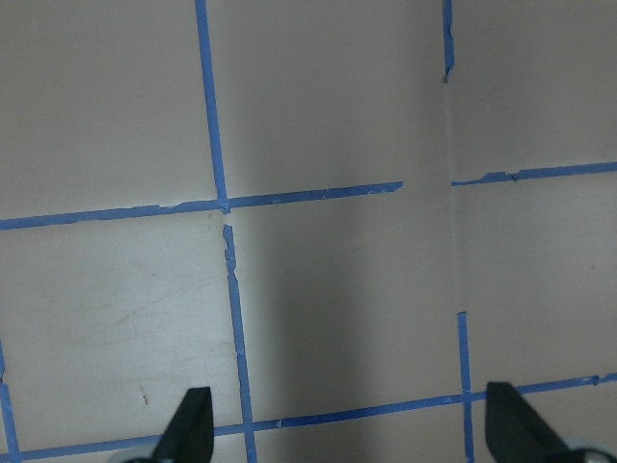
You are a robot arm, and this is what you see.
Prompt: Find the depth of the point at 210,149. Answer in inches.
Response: 17.6 in

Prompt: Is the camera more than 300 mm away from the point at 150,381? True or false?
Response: true

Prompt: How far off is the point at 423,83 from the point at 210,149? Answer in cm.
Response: 22.4 cm

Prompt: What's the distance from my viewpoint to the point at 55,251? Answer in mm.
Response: 446 mm

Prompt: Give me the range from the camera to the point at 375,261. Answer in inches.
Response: 18.8 in

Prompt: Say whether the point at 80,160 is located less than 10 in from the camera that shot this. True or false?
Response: false

